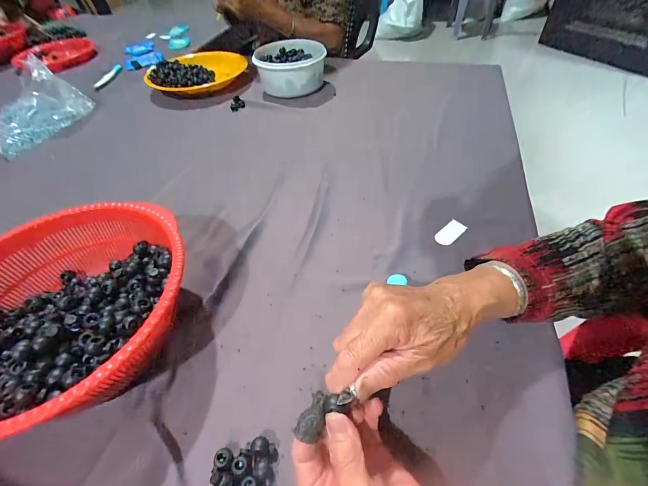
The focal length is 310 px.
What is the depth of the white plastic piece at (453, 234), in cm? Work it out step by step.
Edge pixels: (438, 243), (461, 223)
Real size ≈ 4.1 cm
Apparent size = √((461 − 438)² + (243 − 223)²) = 30 px
Distance from the camera = focal length × real size / apparent size = 310 × 4.1 / 30 = 42.4 cm
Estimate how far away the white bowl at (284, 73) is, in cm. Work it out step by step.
Edge pixels: (251, 61), (324, 61)
Real size ≈ 16.9 cm
Apparent size = 324 − 251 = 73 px
Distance from the camera = focal length × real size / apparent size = 310 × 16.9 / 73 = 71.8 cm
